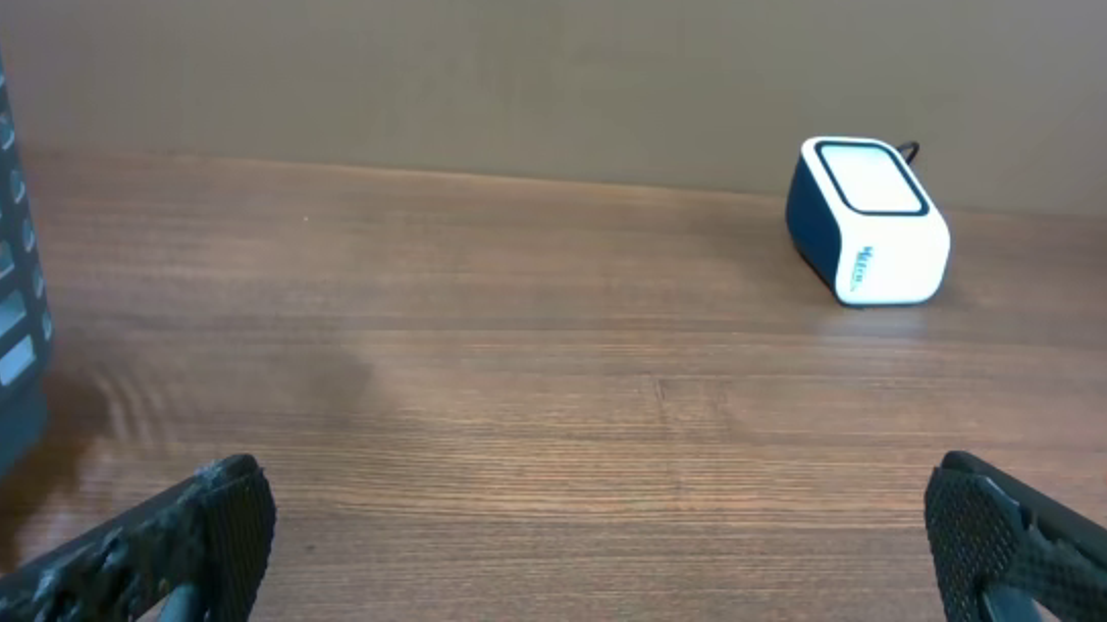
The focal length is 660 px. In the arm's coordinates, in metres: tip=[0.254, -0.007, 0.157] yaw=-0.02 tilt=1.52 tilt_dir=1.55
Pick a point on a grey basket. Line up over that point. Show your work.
Grey basket: pixel (1, 327)
Going straight down, the gripper lands: below the picture
Offset right in the picture: about -0.230 m
Offset up in the picture: about 0.145 m
Picture right, in the arm's axes = (cos(yaw), sin(yaw)) = (cos(-0.02), sin(-0.02)) = (1.000, -0.020)
Picture up, in the arm's axes = (-sin(yaw), cos(yaw)) = (0.020, 1.000)
Move = offset right * picture right + offset up * picture up = -0.230 * (1.000, -0.020) + 0.145 * (0.020, 1.000) = (-0.227, 0.150) m
Goal = tip + move = (0.254, -0.007) + (-0.227, 0.150) = (0.027, 0.143) m
Length of the move = sqrt((-0.227)^2 + 0.150^2) = 0.272 m
Lined up already (within 0.02 m)? 0.272 >= 0.02, so no
